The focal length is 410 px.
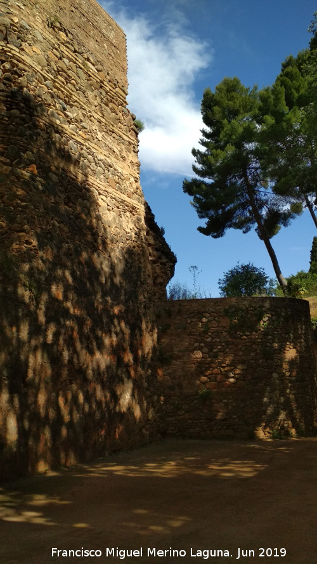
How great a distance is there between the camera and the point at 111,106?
29.5 feet

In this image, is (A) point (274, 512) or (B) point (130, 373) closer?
(A) point (274, 512)

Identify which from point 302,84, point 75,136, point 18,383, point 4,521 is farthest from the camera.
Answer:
point 302,84

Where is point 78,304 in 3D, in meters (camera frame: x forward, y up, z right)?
(6.62, -0.36, -1.27)

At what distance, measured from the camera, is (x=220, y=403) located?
893 cm

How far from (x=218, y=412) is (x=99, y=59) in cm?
800

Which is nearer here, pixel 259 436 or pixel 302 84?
pixel 259 436

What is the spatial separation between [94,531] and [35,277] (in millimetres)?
3506

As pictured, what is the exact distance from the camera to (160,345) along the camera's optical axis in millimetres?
9180

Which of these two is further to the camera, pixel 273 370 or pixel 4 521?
pixel 273 370

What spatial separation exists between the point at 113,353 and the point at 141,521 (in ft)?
13.0

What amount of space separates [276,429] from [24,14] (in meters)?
9.30

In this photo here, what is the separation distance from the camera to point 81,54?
26.9 feet

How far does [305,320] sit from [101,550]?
8849 mm

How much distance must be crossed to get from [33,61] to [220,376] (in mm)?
7020

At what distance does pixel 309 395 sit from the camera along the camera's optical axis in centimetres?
1010

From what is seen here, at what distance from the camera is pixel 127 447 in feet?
24.0

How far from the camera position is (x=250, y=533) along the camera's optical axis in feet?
9.99

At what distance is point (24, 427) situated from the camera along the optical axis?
5148 mm

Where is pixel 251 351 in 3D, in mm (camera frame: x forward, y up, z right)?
(9398, -1573, 2114)

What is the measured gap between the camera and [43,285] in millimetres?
5938

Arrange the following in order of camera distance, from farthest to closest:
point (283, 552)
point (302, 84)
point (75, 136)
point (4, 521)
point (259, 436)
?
point (302, 84) → point (259, 436) → point (75, 136) → point (4, 521) → point (283, 552)

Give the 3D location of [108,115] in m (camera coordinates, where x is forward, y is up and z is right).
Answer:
(8.81, 3.54, -1.06)
